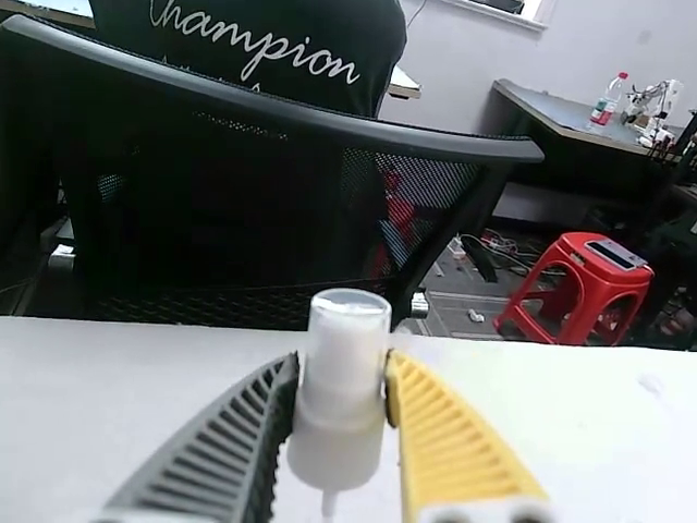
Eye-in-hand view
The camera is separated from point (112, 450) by 0.3 m.
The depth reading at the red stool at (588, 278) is 1.5 m.
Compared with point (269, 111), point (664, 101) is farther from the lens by 1.6 m.
